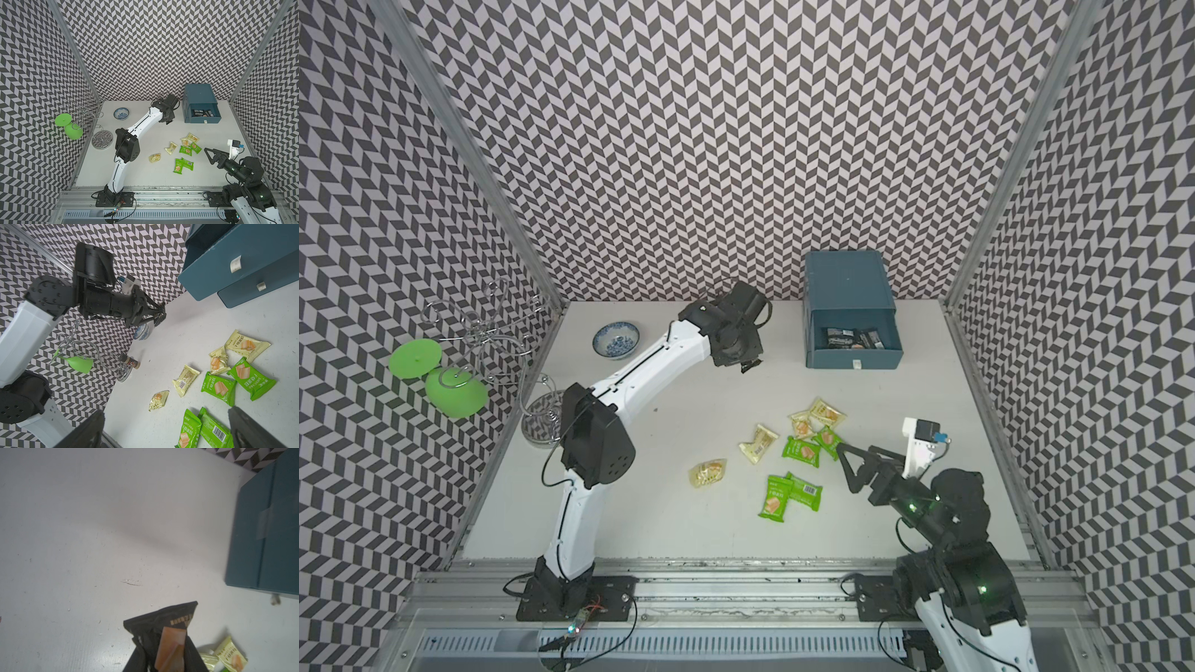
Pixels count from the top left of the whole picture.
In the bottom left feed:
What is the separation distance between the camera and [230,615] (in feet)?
0.896

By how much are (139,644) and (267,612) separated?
0.372 meters

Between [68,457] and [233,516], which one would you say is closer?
[68,457]

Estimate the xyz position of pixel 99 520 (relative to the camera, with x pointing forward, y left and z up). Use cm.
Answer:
(24.7, 9.4, 6.9)

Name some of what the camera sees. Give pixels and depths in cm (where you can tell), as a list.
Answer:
- black packet (162,618)
- cabinet (279,525): 18.1 cm

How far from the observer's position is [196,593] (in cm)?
26.4

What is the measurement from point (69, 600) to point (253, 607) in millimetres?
399

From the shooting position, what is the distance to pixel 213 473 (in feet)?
0.961

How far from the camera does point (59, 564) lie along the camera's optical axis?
0.231 m

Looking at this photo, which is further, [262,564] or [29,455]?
[29,455]

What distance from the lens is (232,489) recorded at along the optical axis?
0.298 meters

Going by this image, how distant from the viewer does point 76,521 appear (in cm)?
24.1

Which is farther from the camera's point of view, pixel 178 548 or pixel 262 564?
pixel 178 548

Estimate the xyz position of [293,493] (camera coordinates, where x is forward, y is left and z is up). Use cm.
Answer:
(17.4, -20.9, 9.1)

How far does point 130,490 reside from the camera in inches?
10.28

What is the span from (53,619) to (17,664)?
0.082 m

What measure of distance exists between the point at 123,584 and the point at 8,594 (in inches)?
7.17

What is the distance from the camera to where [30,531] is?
0.229 metres
